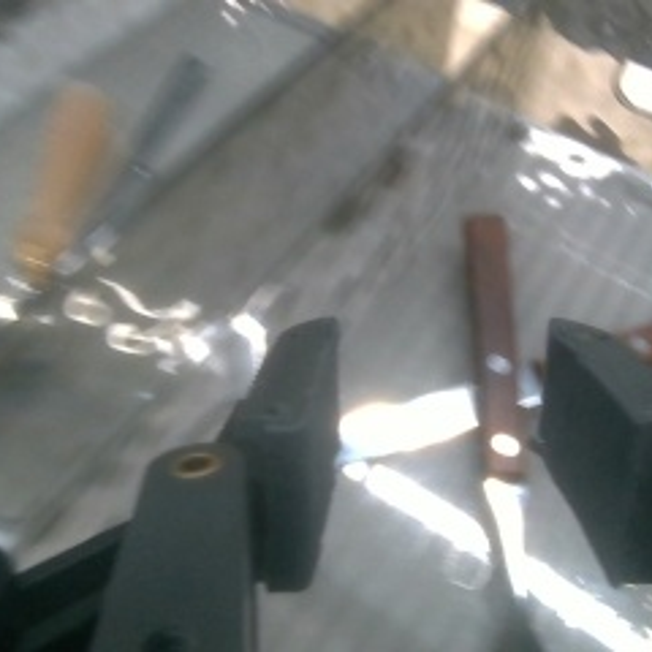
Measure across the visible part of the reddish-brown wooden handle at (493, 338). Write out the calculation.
Physical span ~ 9.5 cm
Edges: (482, 215), (507, 480)
Span in the image = sqrt((507 - 482)**2 + (480 - 215)**2) = 266 px
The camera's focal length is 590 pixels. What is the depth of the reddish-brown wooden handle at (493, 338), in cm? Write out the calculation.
Depth = focal length * physical span / span in the image = 590 * 9.5 / 266 = 21.1 cm
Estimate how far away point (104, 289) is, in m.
0.149
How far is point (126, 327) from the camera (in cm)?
16.5
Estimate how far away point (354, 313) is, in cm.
21.8
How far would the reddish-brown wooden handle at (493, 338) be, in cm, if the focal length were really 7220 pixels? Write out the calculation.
Depth = focal length * physical span / span in the image = 7220 * 9.5 / 266 = 257.9 cm
